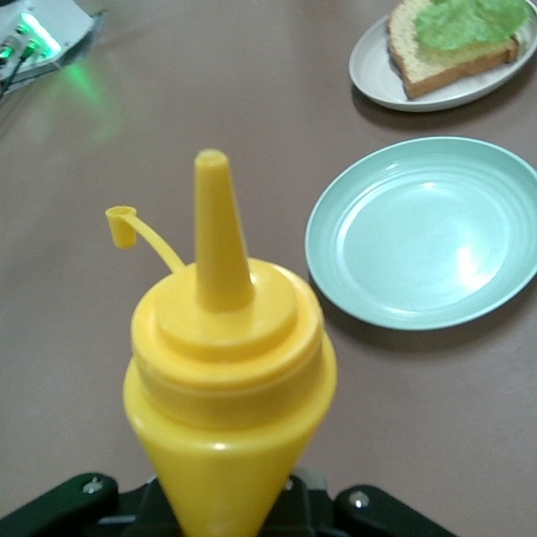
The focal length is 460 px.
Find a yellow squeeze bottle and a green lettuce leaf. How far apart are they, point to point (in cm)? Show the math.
Yellow squeeze bottle: pixel (230, 378), depth ≈ 9.1 cm
Green lettuce leaf: pixel (453, 24), depth ≈ 47.4 cm
Difference across the image ≈ 34.8 cm
Depth difference = 47.4 − 9.1 = 38.3 cm
Total distance = √(difference across the image² + depth difference²) = √(34.8² + 38.3²) = 51.7 cm
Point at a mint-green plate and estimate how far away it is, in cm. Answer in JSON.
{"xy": [436, 227], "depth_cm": 39.4}
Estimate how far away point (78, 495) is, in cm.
10.6
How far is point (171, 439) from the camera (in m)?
0.094
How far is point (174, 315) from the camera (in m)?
0.096
